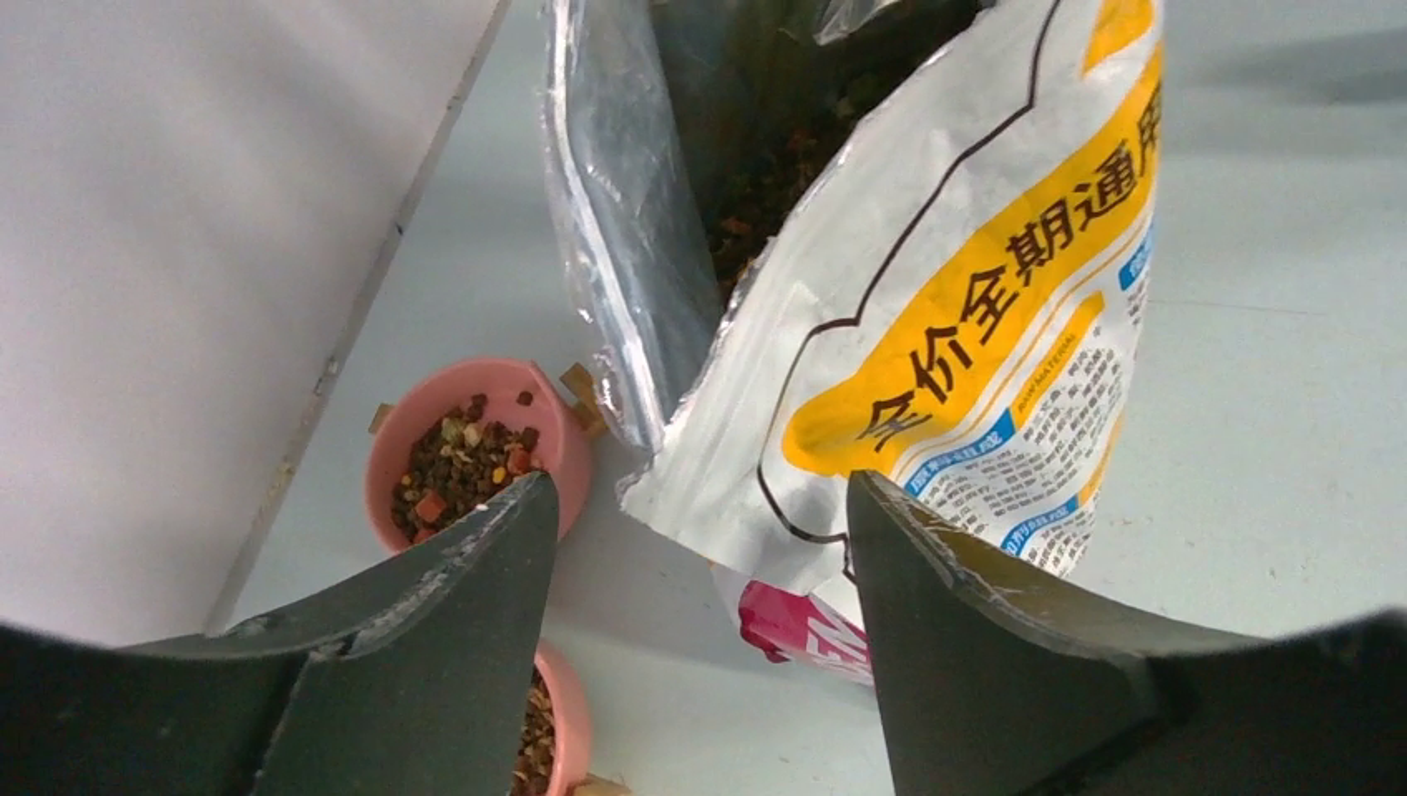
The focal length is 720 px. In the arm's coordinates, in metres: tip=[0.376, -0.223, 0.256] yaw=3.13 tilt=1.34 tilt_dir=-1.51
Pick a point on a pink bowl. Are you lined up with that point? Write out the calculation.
Pink bowl: at (495, 377)
Going straight down, the gripper lands at: (700, 490)
Gap right in the picture ≈ -0.191 m
Gap up in the picture ≈ 0.157 m
Picture right, in the arm's axes = (cos(yaw), sin(yaw)) = (cos(3.13), sin(3.13)) = (-1.000, 0.012)
Picture up, in the arm's axes = (-sin(yaw), cos(yaw)) = (-0.012, -1.000)
Move = gap right × picture right + gap up × picture up = -0.191 × (-1.000, 0.012) + 0.157 × (-0.012, -1.000) = (0.189, -0.159) m
New position = tip + move = (0.376, -0.223) + (0.189, -0.159) = (0.565, -0.382) m
Length of the move = √(0.189² + (-0.159)²) = 0.247 m
Lined up (within 0.02 m)? 0.247 ≥ 0.02, so no
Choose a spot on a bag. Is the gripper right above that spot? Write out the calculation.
Bag: at (916, 357)
Going straight down, the gripper lands at: (700, 490)
Gap right in the picture ≈ 0.047 m
Gap up in the picture ≈ 0.026 m
Picture right, in the arm's axes = (cos(yaw), sin(yaw)) = (cos(3.13), sin(3.13)) = (-1.000, 0.012)
Picture up, in the arm's axes = (-sin(yaw), cos(yaw)) = (-0.012, -1.000)
Move = gap right × picture right + gap up × picture up = 0.047 × (-1.000, 0.012) + 0.026 × (-0.012, -1.000) = (-0.047, -0.025) m
New position = tip + move = (0.376, -0.223) + (-0.047, -0.025) = (0.329, -0.248) m
Length of the move = √((-0.047)² + (-0.025)²) = 0.053 m
Lined up (within 0.02 m)? 0.053 ≥ 0.02, so no
